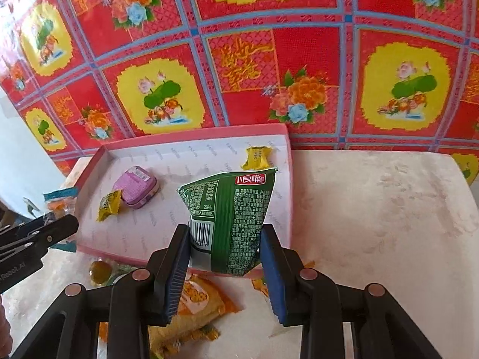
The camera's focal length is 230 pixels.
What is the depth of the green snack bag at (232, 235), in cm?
11.5
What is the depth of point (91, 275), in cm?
18.8
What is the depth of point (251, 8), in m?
0.169
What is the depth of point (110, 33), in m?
0.203
